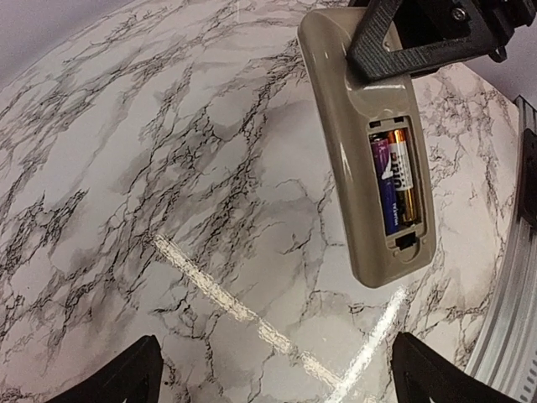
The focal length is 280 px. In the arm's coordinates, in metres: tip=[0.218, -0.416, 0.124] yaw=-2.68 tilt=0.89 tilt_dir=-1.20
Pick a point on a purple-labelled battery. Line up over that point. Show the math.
Purple-labelled battery: at (379, 144)
Spot straight below the gripper: (260, 347)
Gap right in the image ≈ 0.042 m
Gap up in the image ≈ 0.077 m
Image right, in the arm's axes = (cos(yaw), sin(yaw)) = (cos(-2.68), sin(-2.68)) = (-0.895, -0.445)
Image up, in the arm's axes = (-sin(yaw), cos(yaw)) = (0.445, -0.895)
Move = gap right × image right + gap up × image up = 0.042 × (-0.895, -0.445) + 0.077 × (0.445, -0.895) = (-0.003, -0.088) m
New position = tip + move = (0.218, -0.416) + (-0.003, -0.088) = (0.215, -0.504) m
Distance to move = √((-0.003)² + (-0.088)²) = 0.088 m
Lined up before the move (within 0.02 m)? 0.088 ≥ 0.02, so no
